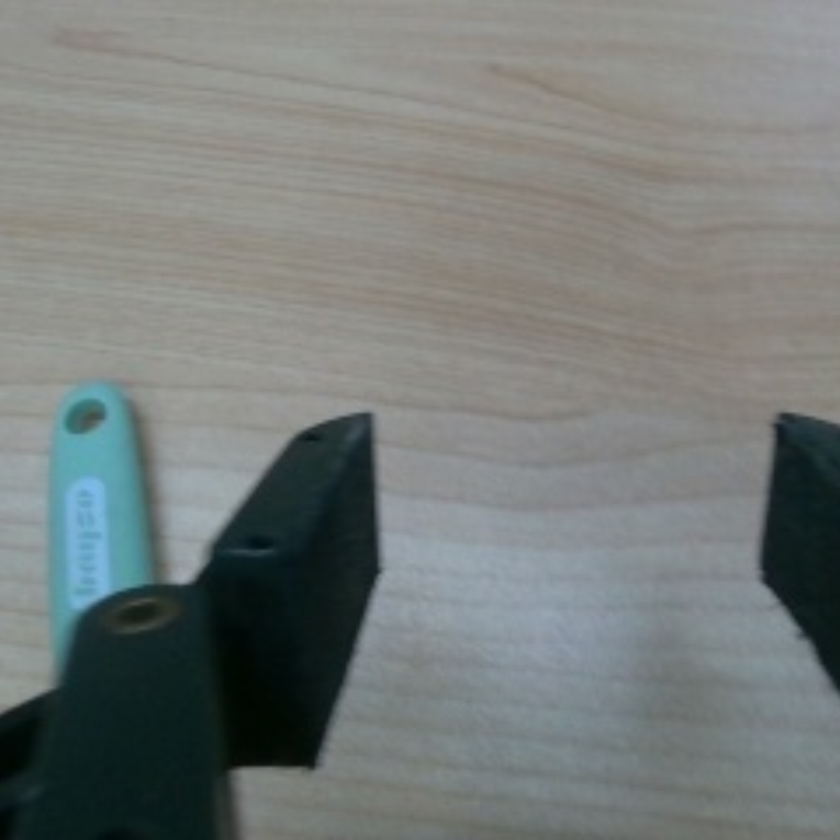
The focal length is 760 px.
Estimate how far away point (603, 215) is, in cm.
17.4
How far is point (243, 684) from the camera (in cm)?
7.1
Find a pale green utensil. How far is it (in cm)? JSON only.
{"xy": [99, 565], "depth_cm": 13.1}
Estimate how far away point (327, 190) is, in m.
0.177
